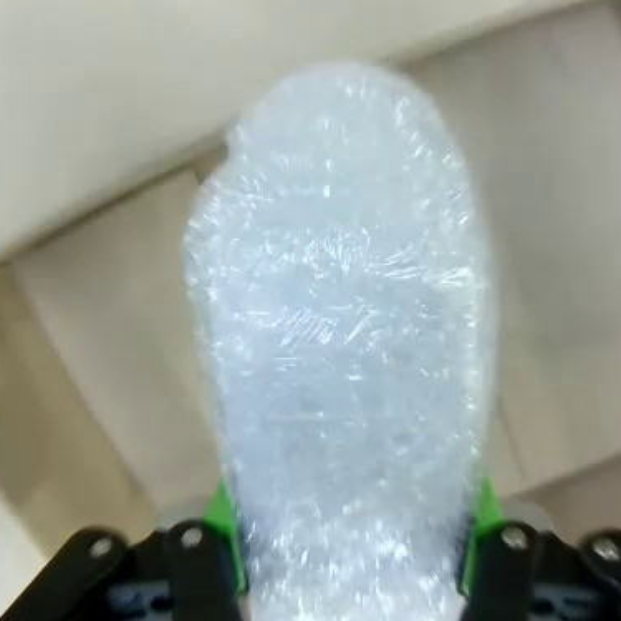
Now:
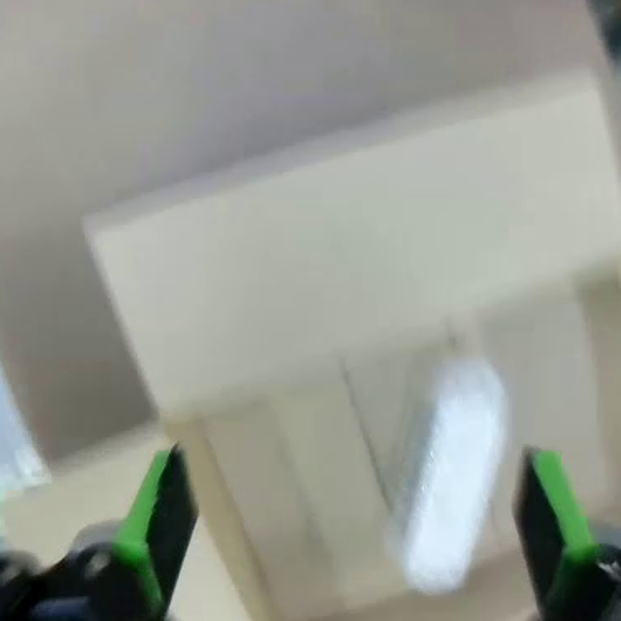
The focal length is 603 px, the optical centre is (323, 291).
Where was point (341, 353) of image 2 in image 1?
[88, 186]
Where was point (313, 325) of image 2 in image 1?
[25, 140]
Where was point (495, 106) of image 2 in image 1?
out of view
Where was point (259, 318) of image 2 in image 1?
out of view
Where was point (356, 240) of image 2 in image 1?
out of view
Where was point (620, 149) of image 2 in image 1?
out of view
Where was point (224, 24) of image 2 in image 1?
out of view
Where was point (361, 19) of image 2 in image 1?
out of view
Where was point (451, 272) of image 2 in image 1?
out of view
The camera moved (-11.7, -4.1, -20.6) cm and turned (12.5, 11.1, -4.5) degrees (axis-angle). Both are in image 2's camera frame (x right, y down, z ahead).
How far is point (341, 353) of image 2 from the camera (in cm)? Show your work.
In image 1: (88, 186)
Lens distortion: too large to triangulate
Estimated depth ≈ 37.0 cm
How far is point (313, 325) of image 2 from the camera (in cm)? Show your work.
In image 1: (25, 140)
Lens distortion: too large to triangulate
Estimated depth ≈ 36.3 cm
